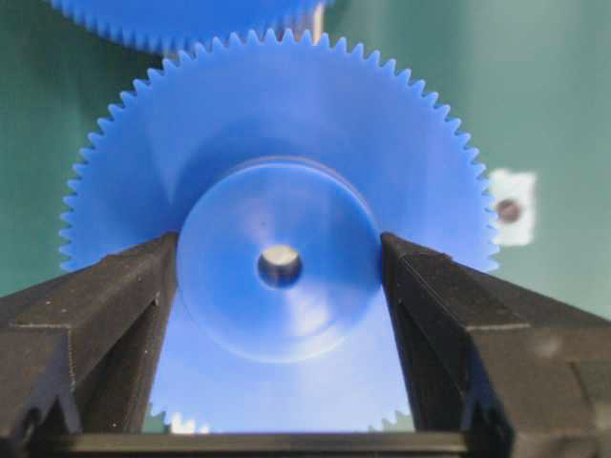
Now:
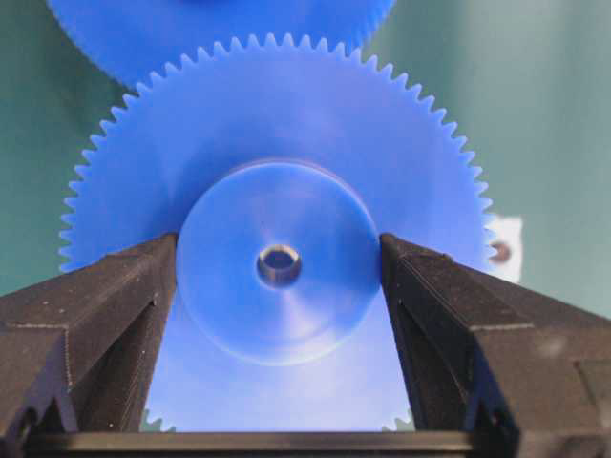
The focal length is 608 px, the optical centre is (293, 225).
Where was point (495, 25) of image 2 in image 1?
out of view
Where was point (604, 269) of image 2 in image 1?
out of view
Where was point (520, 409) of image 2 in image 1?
on the gripper
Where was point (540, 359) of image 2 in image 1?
on the gripper
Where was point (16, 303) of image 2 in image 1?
on the gripper
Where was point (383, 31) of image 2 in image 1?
out of view
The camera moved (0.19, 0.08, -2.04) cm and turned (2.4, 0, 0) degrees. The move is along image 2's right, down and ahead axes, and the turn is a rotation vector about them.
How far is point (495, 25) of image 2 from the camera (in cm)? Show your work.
Match in image 1: out of view, so can't triangulate
Estimated depth ≈ 27.2 cm
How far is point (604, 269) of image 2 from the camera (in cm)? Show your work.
Match in image 1: out of view, so can't triangulate
Estimated depth ≈ 27.3 cm
